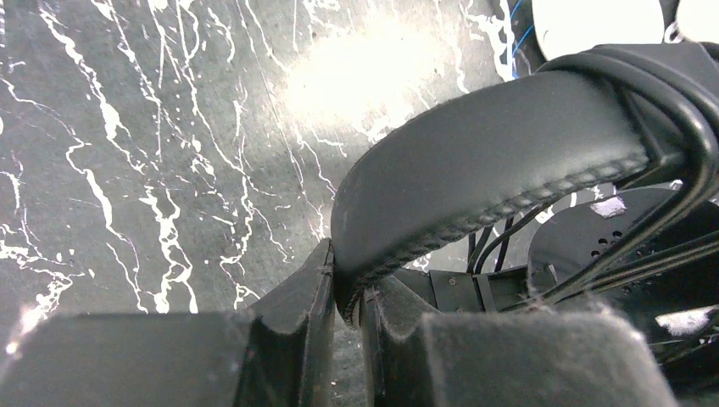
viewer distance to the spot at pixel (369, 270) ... 3.8 inches
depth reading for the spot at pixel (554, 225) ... 7.8 inches
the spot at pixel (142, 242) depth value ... 12.4 inches
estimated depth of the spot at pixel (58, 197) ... 11.8 inches
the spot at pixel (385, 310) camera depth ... 3.1 inches
